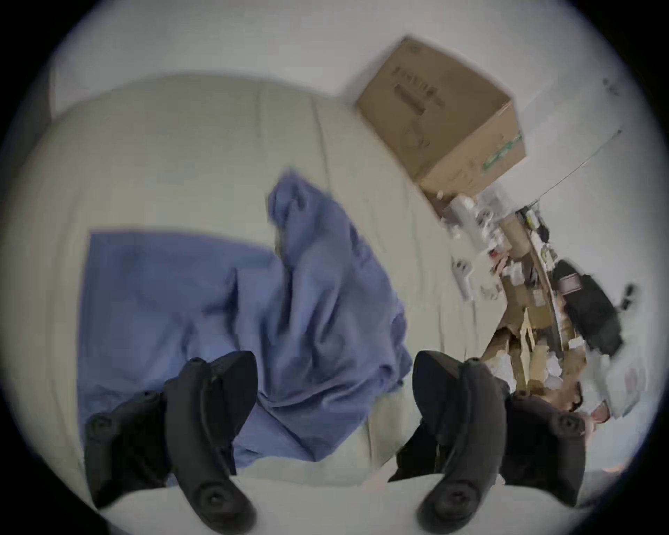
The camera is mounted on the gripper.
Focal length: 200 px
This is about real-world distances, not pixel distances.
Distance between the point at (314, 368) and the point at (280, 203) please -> 23.3 centimeters.
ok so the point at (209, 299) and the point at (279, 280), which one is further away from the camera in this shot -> The point at (279, 280).
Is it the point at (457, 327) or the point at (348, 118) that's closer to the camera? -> The point at (457, 327).
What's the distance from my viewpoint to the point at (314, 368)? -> 21.0 centimeters.
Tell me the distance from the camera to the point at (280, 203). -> 28.2 centimeters.
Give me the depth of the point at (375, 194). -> 44.0 centimeters.
